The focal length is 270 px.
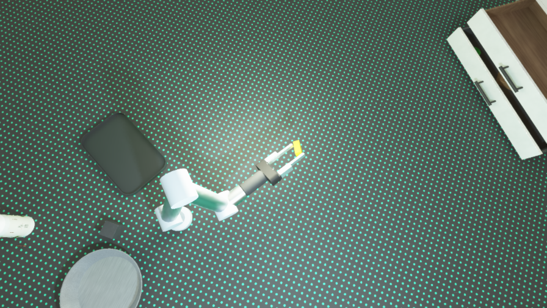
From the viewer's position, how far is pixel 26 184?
92.6 cm

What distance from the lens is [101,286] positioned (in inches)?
33.35

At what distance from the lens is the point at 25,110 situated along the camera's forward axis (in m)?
1.00

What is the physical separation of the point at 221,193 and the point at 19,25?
3.820 ft

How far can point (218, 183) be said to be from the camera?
0.97 metres

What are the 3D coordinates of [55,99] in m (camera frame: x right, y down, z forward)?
(-0.839, -0.210, 1.021)

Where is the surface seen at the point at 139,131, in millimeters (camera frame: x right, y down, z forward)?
(-505, -84, 1001)

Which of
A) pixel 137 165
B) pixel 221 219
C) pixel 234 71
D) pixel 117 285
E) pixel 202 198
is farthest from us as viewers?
pixel 234 71

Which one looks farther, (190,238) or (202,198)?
(190,238)

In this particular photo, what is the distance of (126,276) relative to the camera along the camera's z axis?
2.820ft

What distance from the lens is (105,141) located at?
98.3 cm

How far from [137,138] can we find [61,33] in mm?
590

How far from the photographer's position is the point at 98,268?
0.86 m

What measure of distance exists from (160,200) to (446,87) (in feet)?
4.08

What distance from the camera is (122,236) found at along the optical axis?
0.90m

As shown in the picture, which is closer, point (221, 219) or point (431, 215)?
point (221, 219)

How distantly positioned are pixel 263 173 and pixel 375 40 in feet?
2.76
